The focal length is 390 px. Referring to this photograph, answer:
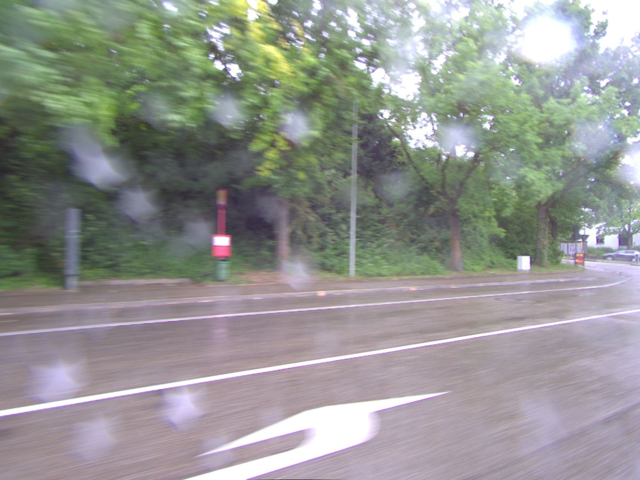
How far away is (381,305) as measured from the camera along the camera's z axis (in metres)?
9.48

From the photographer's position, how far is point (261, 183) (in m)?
17.5

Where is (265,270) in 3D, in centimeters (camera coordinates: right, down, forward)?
(-221, 117, 1568)

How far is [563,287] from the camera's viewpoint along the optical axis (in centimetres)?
1466

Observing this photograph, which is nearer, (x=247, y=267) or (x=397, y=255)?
(x=247, y=267)

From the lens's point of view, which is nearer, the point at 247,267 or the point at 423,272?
the point at 247,267

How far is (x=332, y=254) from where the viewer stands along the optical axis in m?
19.6

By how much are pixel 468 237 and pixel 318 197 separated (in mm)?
11619

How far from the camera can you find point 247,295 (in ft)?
38.5

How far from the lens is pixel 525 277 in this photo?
19.9 m

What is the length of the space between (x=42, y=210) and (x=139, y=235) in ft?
12.8

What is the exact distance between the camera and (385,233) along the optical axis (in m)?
24.0

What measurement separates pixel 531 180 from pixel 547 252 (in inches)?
939

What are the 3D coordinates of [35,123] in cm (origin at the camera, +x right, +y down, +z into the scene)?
(-490, -194, 654)

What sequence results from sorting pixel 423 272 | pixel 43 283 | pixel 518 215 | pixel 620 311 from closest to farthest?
pixel 620 311 → pixel 43 283 → pixel 423 272 → pixel 518 215

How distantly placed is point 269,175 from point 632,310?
10938mm

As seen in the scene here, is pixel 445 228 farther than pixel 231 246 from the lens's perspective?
Yes

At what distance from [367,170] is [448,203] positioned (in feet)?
28.4

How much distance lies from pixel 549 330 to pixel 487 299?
12.4ft

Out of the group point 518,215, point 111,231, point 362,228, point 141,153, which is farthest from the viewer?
point 518,215

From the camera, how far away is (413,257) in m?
21.0

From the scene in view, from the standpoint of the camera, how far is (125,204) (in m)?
15.6

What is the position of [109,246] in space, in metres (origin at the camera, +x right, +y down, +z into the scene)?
(-7.65, 0.23, 13.94)
